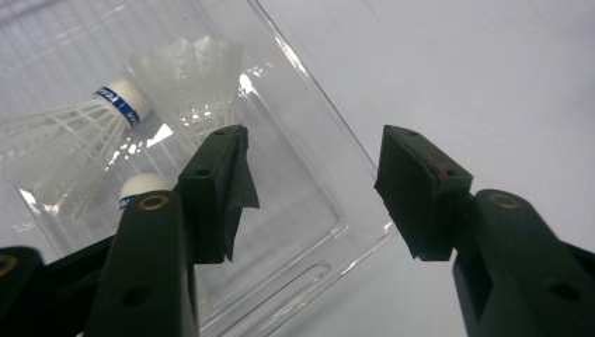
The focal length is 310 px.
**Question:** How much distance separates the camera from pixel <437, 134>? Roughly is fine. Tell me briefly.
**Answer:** The distance from the camera to pixel <437, 134> is 22 cm.

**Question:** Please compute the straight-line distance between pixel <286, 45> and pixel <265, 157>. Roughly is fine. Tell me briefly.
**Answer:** Pixel <286, 45> and pixel <265, 157> sit about 8 cm from each other.

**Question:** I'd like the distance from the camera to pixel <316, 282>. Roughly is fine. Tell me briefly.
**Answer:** The z-distance from the camera to pixel <316, 282> is 19 cm.

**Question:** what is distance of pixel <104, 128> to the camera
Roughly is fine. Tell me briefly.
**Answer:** By my estimate, pixel <104, 128> is 16 cm from the camera.

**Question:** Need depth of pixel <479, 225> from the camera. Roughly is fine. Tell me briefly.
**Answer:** Pixel <479, 225> is at a depth of 7 cm.

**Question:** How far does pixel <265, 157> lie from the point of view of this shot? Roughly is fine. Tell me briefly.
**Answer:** Pixel <265, 157> has a depth from the camera of 20 cm.

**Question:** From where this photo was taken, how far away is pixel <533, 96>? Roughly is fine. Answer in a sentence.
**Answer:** The distance between the camera and pixel <533, 96> comes out to 23 cm.

